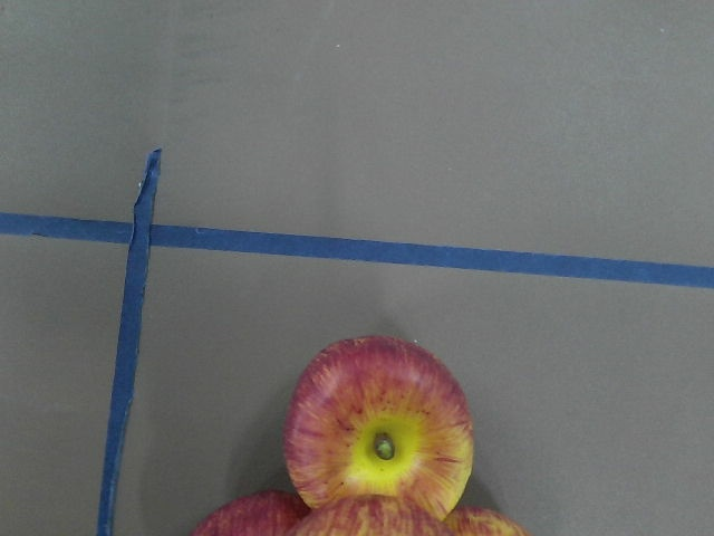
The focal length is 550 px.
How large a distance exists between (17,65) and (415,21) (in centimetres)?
19.0

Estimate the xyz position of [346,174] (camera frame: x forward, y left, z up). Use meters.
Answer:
(0.254, 0.027, 0.044)

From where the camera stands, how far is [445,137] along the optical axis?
10.18 inches

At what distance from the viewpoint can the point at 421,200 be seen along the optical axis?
0.835 feet

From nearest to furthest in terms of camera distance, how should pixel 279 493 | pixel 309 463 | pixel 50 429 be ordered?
pixel 309 463
pixel 279 493
pixel 50 429

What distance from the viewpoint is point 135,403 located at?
24.0 centimetres

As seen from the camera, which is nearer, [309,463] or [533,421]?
[309,463]

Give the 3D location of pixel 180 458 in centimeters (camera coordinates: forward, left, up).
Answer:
(23.8, 9.8, -8.3)

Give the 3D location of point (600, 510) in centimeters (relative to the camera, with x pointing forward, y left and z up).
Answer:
(24.3, -8.8, -10.9)

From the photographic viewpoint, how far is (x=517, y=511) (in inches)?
9.50

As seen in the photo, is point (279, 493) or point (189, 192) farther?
point (189, 192)

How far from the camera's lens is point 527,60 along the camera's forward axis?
10.43 inches

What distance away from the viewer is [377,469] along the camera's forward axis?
0.603 ft

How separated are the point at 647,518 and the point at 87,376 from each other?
258 millimetres

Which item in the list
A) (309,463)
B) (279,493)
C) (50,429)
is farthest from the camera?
(50,429)

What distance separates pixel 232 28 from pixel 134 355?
0.522 ft

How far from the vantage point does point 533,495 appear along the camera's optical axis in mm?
242

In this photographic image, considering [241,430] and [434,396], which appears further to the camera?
[241,430]

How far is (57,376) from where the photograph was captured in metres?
0.240

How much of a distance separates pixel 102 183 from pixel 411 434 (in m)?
0.182

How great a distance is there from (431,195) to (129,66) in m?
0.155

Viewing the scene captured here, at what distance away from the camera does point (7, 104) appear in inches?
9.97

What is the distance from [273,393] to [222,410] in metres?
0.024
